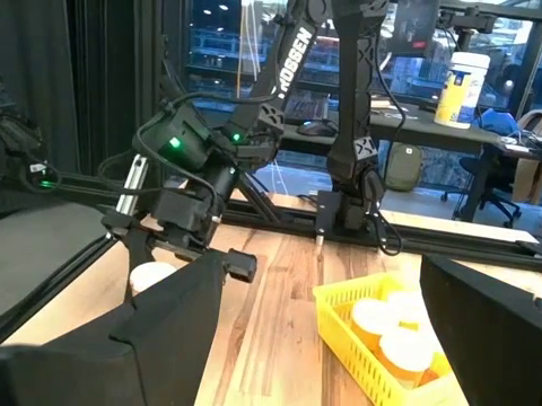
Is the yellow basket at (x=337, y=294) less than 60 cm from where the fingers end? Yes or no?

yes

Is the white cap at (x=148, y=272) less than 14 cm from where the fingers end? Yes or no?

no

